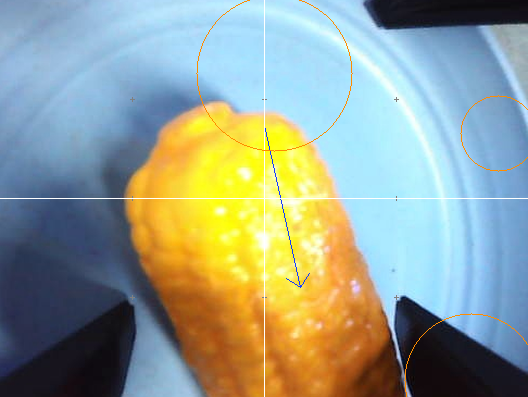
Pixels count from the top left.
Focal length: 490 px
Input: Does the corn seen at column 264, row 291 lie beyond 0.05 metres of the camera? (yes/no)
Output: Yes
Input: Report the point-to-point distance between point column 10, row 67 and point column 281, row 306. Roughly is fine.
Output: Roughly 0.08 metres
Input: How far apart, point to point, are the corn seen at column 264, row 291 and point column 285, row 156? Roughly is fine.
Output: Roughly 0.03 metres
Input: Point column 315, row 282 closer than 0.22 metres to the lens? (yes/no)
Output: Yes
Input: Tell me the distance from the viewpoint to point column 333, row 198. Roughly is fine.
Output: Roughly 0.11 metres
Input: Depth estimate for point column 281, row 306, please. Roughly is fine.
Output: Roughly 0.10 metres
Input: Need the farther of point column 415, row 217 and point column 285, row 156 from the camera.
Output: Point column 415, row 217
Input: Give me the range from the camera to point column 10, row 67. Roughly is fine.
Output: Roughly 0.12 metres
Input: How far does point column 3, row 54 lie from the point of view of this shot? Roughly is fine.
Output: Roughly 0.11 metres
